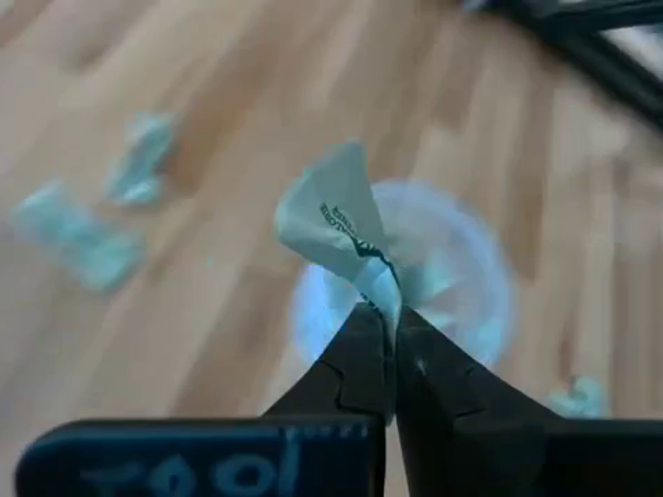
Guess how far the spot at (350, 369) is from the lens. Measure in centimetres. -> 7.3 cm
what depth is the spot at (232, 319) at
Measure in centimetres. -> 25.6 cm
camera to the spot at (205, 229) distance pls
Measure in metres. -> 0.270 m
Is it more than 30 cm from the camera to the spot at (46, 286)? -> no
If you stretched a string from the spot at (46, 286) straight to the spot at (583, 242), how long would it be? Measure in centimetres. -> 41.0 cm
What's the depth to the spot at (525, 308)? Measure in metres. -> 0.342 m
